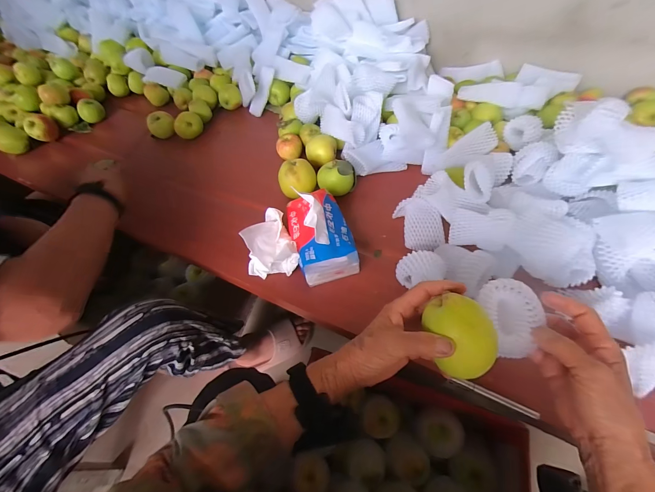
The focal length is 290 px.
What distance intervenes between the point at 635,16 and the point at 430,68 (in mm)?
398

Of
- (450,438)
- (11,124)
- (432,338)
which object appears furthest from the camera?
(11,124)

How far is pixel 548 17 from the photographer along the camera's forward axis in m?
0.64

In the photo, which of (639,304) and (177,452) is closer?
(177,452)

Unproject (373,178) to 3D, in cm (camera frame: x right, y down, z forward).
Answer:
(9.5, -14.0, 60.5)

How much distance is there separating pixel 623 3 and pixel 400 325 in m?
0.81

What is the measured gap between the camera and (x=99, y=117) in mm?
828

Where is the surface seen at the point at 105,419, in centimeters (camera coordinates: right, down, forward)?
(-32.8, 25.7, 43.3)

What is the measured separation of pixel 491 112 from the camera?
0.64 metres

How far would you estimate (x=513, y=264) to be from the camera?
17.11 inches

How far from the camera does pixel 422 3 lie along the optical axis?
710mm

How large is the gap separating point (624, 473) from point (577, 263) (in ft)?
0.84

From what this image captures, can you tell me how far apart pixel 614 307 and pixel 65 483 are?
971 mm

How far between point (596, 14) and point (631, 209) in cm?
49.7

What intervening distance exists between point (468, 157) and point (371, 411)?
20.27 inches

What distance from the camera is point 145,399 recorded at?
76.6 cm

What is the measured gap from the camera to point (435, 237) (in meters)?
0.48

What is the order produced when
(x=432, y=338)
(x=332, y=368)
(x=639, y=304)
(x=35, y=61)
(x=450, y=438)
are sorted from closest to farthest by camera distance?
1. (x=432, y=338)
2. (x=332, y=368)
3. (x=639, y=304)
4. (x=450, y=438)
5. (x=35, y=61)

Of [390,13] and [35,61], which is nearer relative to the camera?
[390,13]

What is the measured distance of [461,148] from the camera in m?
0.55

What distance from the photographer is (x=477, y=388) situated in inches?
14.22

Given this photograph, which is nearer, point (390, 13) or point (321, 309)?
point (321, 309)

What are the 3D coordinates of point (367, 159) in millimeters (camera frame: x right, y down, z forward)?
(76, -165, 560)
